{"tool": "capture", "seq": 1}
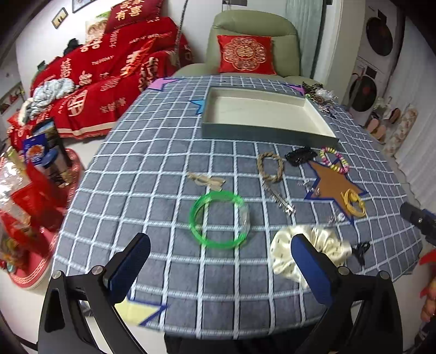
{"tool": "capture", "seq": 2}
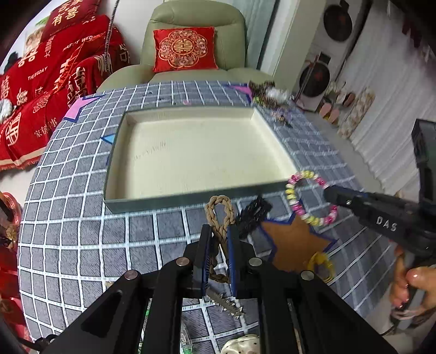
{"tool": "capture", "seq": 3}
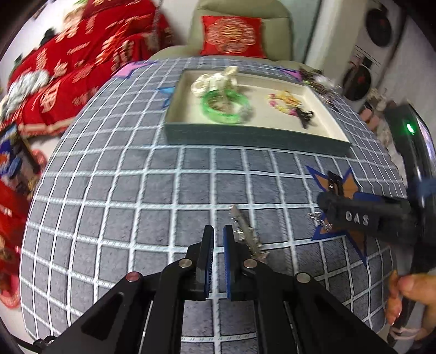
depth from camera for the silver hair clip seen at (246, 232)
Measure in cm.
about 15.5 cm

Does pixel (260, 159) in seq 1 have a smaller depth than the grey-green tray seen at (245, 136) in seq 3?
no

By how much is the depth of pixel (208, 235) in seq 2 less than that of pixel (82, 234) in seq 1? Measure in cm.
7.8 cm

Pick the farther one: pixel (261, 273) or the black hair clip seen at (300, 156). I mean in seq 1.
the black hair clip seen at (300, 156)

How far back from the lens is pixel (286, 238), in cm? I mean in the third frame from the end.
about 17.7 cm

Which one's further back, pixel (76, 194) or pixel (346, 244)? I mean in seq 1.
pixel (76, 194)

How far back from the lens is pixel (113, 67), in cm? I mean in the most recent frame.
about 69.2 cm

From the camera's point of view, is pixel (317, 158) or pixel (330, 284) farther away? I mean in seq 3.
pixel (317, 158)

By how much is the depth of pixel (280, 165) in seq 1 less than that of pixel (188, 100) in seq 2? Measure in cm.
12.6 cm

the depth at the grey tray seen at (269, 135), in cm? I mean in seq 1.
about 29.4 cm

